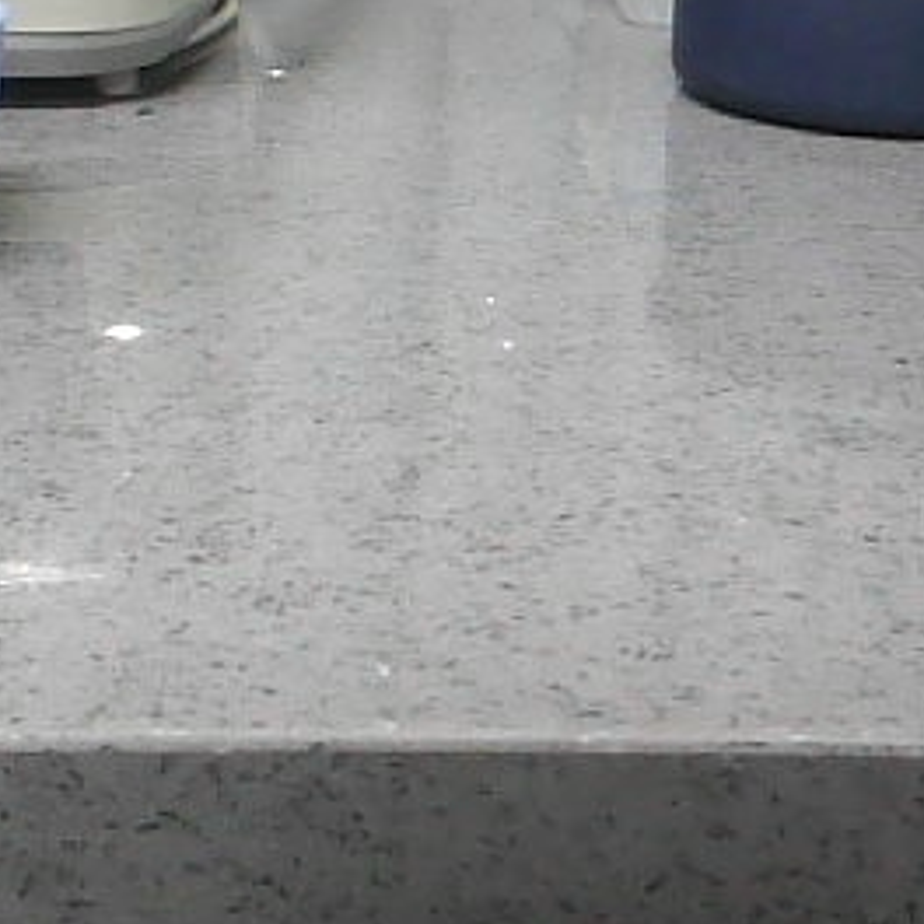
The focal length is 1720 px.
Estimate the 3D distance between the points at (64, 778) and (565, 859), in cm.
7.3
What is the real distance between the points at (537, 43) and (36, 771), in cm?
64.8
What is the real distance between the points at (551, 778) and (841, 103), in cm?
35.3
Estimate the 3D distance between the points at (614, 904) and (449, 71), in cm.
64.9
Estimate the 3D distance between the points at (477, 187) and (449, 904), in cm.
63.7
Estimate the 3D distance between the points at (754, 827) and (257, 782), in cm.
7.2
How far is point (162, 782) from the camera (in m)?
0.246
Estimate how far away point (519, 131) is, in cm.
85.4
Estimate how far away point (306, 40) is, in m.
0.909
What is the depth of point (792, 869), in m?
0.252
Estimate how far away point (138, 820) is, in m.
0.248
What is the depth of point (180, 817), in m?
0.248
